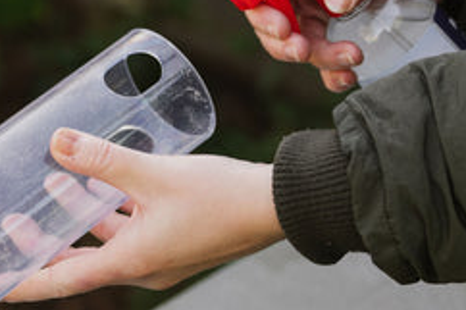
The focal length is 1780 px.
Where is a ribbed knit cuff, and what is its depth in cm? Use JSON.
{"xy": [314, 197], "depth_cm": 95.0}
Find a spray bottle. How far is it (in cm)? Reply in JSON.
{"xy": [378, 10], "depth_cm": 112.9}
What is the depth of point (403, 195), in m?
0.92
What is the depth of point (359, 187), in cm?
93.2
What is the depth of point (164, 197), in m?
0.98
